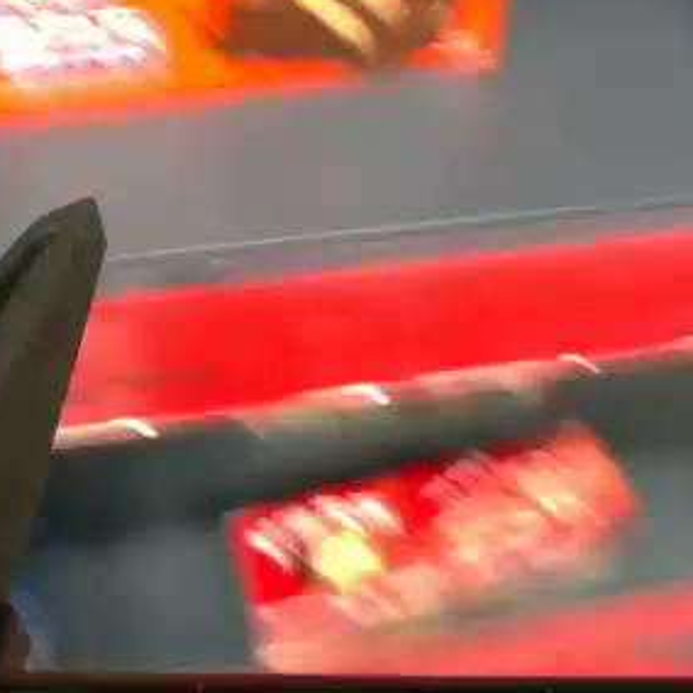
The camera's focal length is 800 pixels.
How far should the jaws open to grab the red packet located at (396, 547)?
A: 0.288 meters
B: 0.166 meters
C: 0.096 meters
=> C: 0.096 meters
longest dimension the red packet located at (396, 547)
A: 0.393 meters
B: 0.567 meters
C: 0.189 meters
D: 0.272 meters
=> D: 0.272 meters
